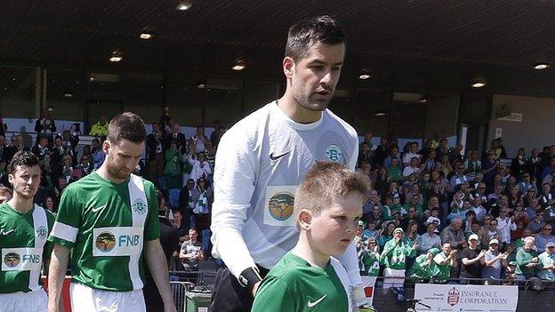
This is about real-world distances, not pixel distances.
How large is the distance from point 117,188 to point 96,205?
0.18 meters

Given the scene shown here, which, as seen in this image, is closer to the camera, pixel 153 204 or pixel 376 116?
pixel 153 204

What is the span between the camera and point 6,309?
555cm

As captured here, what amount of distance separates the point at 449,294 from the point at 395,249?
1.41 meters

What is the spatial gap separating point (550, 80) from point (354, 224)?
21.5 m

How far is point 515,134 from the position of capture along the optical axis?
24875 mm

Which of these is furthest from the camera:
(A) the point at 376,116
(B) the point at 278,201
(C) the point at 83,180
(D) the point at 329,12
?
(A) the point at 376,116

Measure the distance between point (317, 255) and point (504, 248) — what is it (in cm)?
1407

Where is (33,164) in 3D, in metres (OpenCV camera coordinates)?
(-1.87, 0.07, 5.51)

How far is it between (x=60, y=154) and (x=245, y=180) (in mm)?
13874

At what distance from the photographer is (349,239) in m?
2.60

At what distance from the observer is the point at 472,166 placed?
801 inches

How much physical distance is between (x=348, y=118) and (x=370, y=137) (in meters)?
2.86

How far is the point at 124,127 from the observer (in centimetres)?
418

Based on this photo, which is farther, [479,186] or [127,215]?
[479,186]

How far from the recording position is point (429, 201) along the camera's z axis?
56.5ft

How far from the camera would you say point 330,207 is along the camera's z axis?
101 inches

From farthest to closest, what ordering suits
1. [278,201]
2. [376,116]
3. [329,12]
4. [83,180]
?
[376,116] → [329,12] → [83,180] → [278,201]

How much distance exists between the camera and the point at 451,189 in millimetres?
18406

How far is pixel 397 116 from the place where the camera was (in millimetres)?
23953

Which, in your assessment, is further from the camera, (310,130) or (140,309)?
(140,309)

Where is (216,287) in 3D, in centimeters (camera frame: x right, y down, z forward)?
(-27, 57, 312)

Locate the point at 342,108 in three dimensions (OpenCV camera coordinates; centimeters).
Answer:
(213, -153, 2334)
